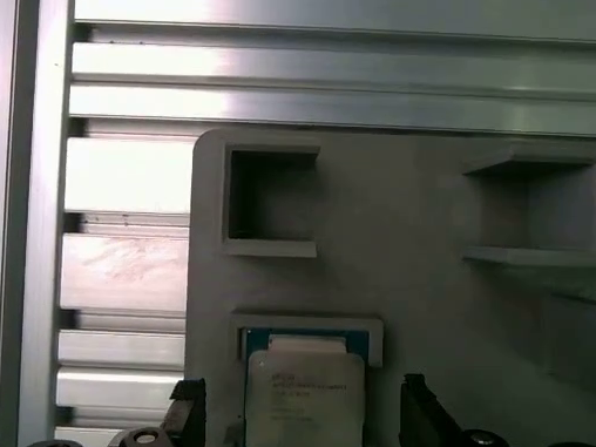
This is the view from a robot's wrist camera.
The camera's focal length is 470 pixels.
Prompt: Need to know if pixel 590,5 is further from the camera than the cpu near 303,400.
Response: yes

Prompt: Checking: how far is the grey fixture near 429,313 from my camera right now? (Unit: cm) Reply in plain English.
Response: The camera is separated from the grey fixture near 429,313 by 18.7 centimetres.

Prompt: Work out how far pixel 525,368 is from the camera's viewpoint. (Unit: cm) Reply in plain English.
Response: From where the picture was taken, pixel 525,368 is about 18.9 centimetres away.

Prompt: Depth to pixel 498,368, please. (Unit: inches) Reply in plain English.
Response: Pixel 498,368 sits 7.4 inches from the camera.

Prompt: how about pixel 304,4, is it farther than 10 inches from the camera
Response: no

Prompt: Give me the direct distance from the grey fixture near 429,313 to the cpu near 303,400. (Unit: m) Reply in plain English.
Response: The straight-line distance between the grey fixture near 429,313 and the cpu near 303,400 is 0.060 metres.

